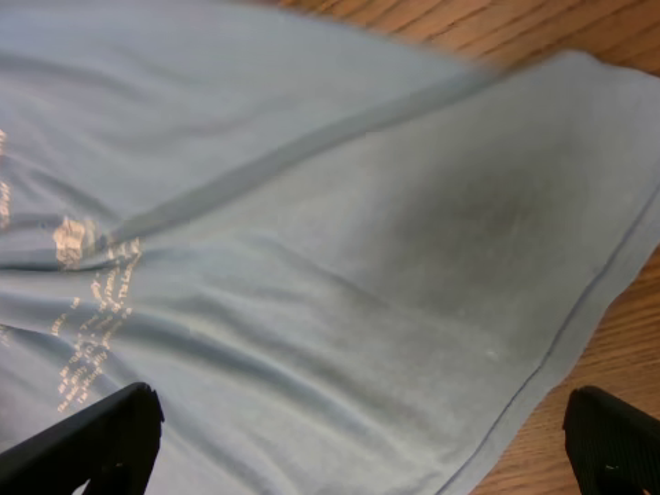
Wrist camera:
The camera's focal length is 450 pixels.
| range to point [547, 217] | 21.2 centimeters |
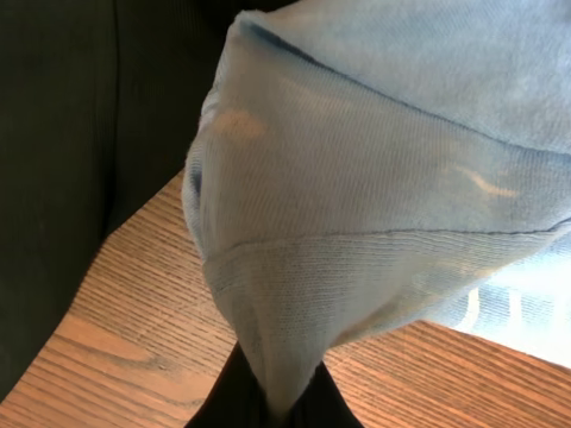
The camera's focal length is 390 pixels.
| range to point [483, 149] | 13.3 centimeters |
